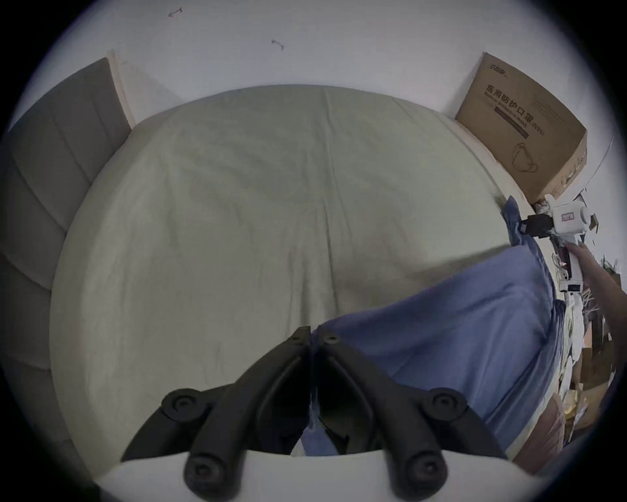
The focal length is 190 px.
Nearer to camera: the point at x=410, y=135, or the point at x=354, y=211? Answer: the point at x=354, y=211
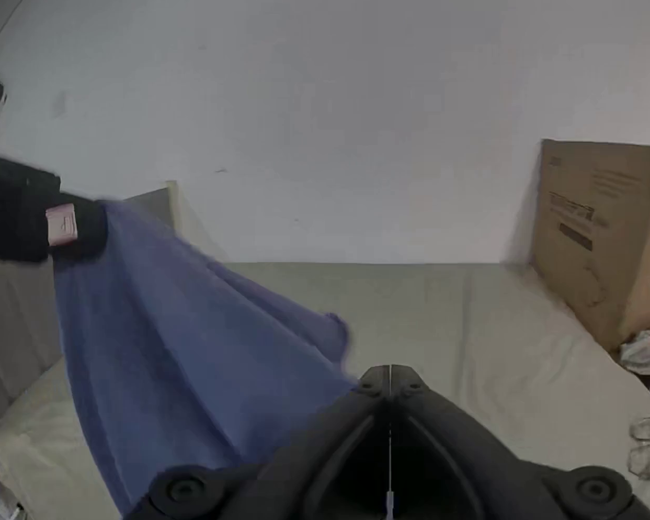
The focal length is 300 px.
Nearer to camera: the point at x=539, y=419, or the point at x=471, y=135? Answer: the point at x=539, y=419
